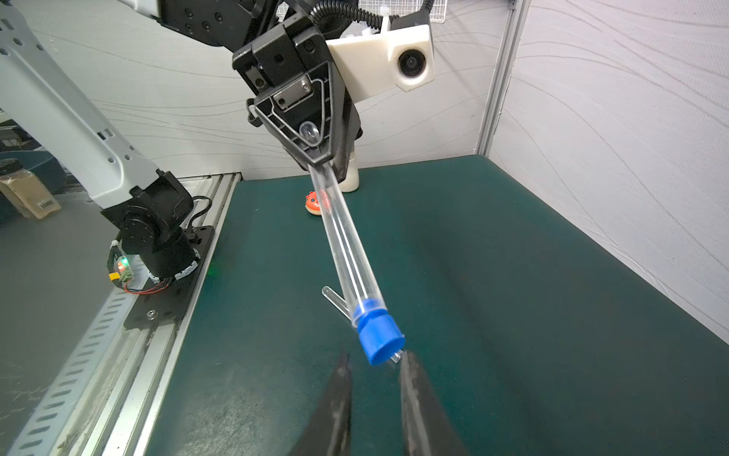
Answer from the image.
finger-to-blue stopper gap ... 1.0 cm
